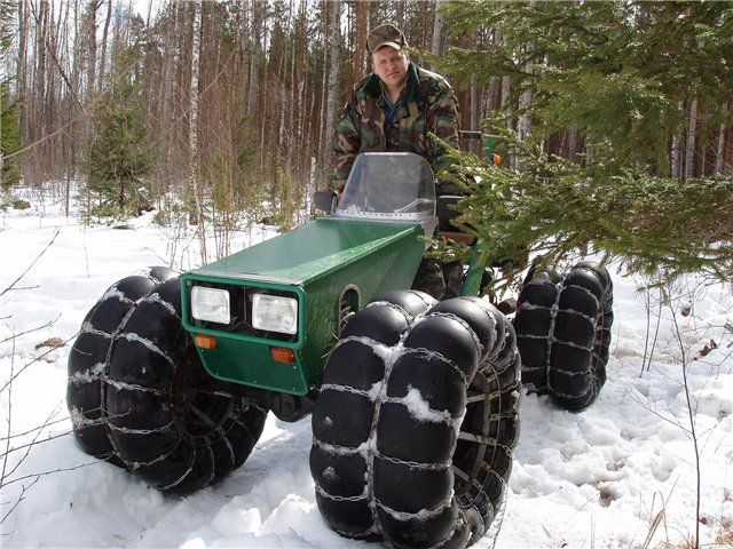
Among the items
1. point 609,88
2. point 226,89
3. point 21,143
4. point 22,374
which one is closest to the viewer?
point 609,88

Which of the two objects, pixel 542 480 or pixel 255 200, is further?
pixel 255 200

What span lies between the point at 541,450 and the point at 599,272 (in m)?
1.54

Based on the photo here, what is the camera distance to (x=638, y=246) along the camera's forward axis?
2061mm

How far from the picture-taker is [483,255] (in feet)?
8.49

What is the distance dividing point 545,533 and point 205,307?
1.92m

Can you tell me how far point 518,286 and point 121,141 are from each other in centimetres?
1026

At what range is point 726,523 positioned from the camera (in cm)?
283

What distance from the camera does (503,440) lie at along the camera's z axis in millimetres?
2875

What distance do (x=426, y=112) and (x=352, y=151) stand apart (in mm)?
678

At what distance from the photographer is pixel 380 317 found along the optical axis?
2.30 meters

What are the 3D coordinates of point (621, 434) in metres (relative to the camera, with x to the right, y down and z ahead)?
(1.74, 1.09, 3.99)

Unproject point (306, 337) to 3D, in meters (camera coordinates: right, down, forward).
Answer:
(-0.24, 0.26, 2.35)

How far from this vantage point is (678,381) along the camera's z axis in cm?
486

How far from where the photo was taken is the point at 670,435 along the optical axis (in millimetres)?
3844

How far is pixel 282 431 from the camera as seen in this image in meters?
3.74

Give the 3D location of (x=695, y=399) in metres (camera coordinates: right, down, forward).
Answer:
(2.49, 0.95, 4.42)

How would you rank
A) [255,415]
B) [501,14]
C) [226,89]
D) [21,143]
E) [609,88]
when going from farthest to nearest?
[21,143], [226,89], [255,415], [501,14], [609,88]

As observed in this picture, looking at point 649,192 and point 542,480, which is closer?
point 649,192

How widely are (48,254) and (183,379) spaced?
6032 millimetres

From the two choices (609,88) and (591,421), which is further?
(591,421)

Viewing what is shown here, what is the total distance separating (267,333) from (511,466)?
1.41 m

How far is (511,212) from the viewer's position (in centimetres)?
253
